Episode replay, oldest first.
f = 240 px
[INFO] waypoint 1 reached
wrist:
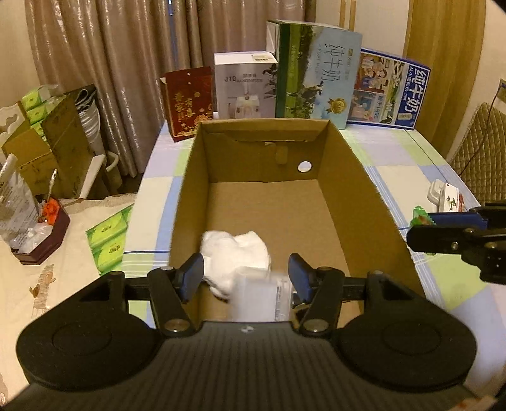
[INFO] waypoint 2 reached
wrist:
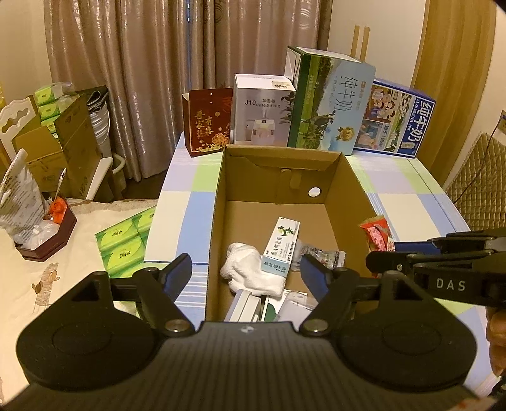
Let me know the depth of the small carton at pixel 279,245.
327 mm
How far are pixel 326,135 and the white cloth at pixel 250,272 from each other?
431 mm
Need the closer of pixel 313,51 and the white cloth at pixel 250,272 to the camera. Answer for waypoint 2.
The white cloth at pixel 250,272
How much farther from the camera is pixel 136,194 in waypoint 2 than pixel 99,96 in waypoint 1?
407 mm
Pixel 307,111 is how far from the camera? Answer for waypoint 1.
528 mm
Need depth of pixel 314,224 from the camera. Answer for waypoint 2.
433 mm
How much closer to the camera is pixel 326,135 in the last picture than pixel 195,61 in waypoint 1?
588 mm
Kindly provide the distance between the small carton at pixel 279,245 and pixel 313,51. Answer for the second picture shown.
440 mm
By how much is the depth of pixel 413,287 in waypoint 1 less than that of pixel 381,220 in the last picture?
37 mm
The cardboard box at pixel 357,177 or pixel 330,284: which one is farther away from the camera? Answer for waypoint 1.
The cardboard box at pixel 357,177
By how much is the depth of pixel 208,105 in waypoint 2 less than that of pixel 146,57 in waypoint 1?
618 mm
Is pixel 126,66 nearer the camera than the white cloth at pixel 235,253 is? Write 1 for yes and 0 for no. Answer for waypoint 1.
0
